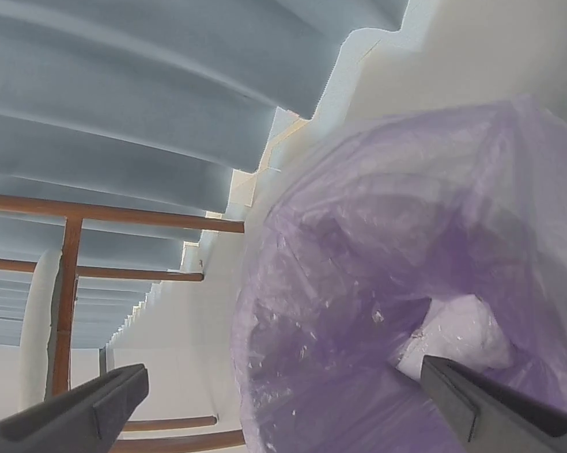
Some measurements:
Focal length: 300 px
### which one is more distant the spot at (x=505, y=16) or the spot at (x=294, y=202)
The spot at (x=505, y=16)

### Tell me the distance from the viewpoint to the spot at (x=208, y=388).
0.805 m

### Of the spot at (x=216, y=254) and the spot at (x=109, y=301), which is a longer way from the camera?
The spot at (x=109, y=301)

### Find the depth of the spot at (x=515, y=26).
0.260 m

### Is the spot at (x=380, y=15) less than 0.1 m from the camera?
No

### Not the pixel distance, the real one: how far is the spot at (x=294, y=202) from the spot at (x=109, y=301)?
1.600 m

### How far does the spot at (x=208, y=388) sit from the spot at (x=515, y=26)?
1.042 m

